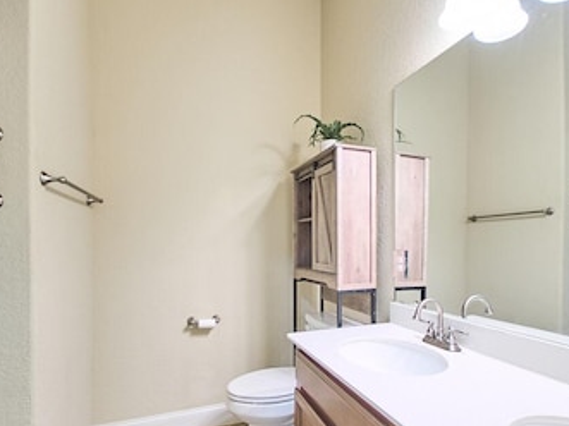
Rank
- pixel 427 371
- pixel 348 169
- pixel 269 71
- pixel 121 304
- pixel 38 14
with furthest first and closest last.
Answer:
1. pixel 269 71
2. pixel 121 304
3. pixel 348 169
4. pixel 38 14
5. pixel 427 371

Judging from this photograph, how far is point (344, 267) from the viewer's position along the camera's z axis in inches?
59.9

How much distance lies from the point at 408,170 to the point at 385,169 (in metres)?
0.15

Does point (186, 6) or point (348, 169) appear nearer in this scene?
point (348, 169)

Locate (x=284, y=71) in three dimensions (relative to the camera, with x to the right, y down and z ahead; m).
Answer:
(0.03, -0.87, 2.32)

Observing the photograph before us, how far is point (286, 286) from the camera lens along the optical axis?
7.09 ft

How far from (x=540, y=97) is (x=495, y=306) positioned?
650 mm

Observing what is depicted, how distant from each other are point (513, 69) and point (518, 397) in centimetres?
98

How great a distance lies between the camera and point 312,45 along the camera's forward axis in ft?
7.90

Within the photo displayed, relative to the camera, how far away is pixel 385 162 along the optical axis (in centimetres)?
161

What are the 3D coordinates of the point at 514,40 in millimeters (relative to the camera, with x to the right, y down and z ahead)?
(738, -524, 1091)

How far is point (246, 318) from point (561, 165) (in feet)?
5.70

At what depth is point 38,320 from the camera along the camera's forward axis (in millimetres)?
1128

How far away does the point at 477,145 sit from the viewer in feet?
3.77

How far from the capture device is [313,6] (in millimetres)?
2455

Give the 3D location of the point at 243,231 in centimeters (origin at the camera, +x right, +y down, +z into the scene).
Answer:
(-24, 15, 212)

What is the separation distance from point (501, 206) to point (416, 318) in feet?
1.77

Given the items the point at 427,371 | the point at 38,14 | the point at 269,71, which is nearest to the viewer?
the point at 427,371

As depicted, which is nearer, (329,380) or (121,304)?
(329,380)

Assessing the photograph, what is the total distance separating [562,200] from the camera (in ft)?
2.88

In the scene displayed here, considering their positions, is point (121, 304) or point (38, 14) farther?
point (121, 304)

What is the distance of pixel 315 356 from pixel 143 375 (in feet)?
4.27

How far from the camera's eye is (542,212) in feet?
3.03
